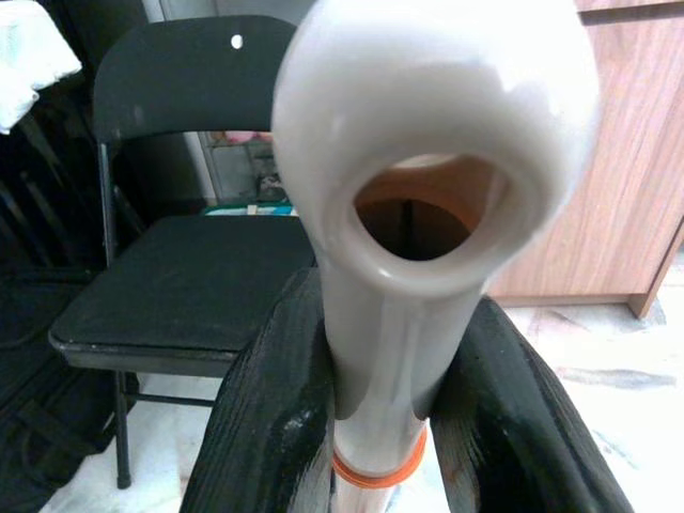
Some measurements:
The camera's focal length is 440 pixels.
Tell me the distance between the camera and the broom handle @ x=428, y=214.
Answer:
Around 6.2 cm.
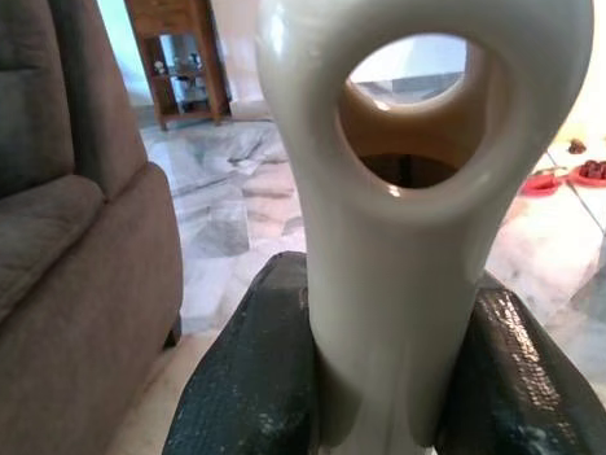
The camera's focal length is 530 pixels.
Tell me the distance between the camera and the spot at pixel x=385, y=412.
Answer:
Around 7.0 cm.
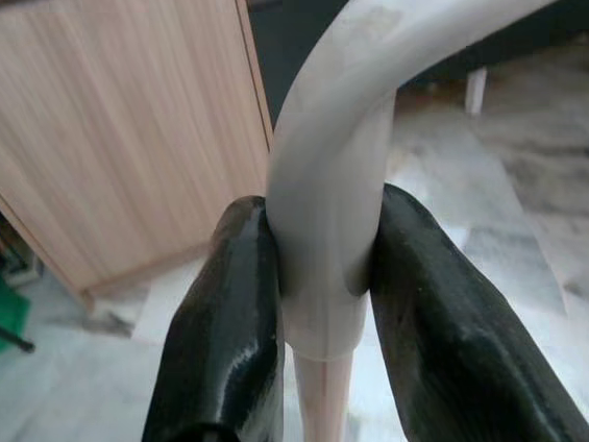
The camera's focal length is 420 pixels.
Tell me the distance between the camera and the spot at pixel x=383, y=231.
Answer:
Around 8.0 cm.
